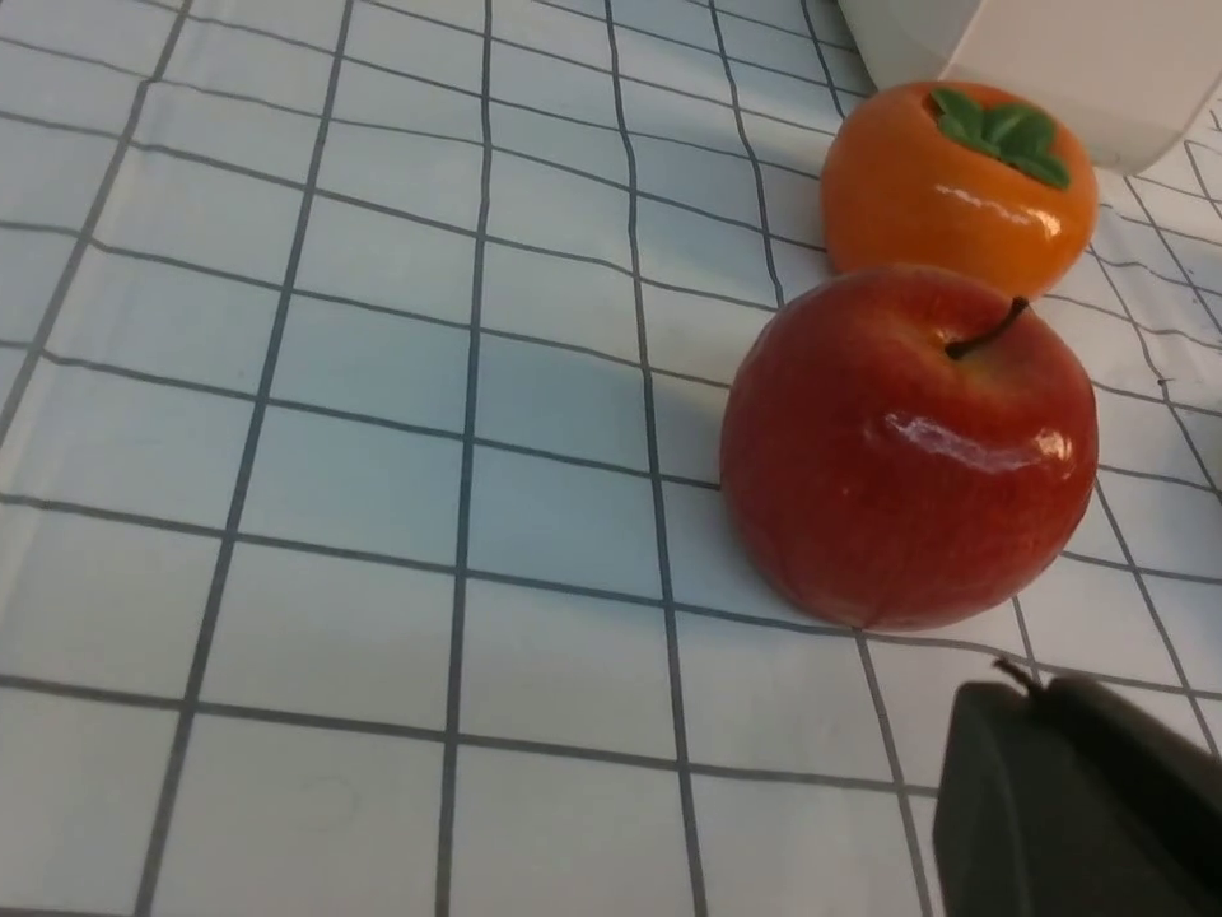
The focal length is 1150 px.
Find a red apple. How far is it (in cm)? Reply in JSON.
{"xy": [909, 437], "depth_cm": 21.8}
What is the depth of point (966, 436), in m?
0.22
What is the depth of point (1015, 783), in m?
0.10
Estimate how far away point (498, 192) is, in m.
0.34
